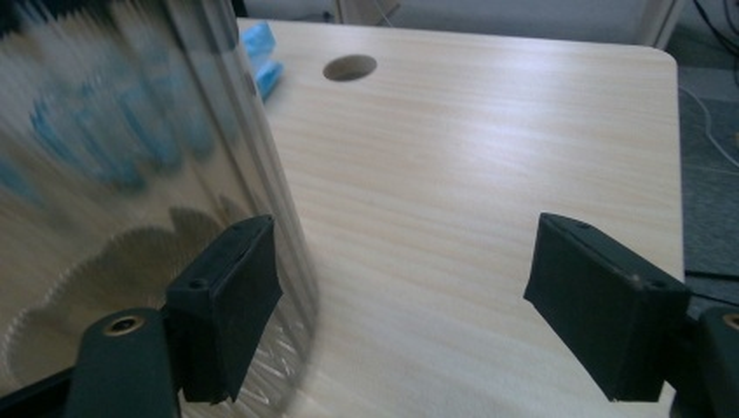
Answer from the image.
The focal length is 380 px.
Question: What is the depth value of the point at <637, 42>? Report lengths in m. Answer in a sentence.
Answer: The range from the camera to the point at <637, 42> is 1.46 m.

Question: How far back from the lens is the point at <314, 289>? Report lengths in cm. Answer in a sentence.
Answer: The point at <314, 289> is at a depth of 19 cm.

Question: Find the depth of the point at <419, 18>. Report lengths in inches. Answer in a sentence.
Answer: The point at <419, 18> appears at a camera distance of 76 in.

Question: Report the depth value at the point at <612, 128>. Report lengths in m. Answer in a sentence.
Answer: The distance from the camera to the point at <612, 128> is 0.25 m.

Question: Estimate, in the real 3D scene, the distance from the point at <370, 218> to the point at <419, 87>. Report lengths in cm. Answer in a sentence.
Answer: The real-world distance between the point at <370, 218> and the point at <419, 87> is approximately 14 cm.

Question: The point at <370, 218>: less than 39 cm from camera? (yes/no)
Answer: yes

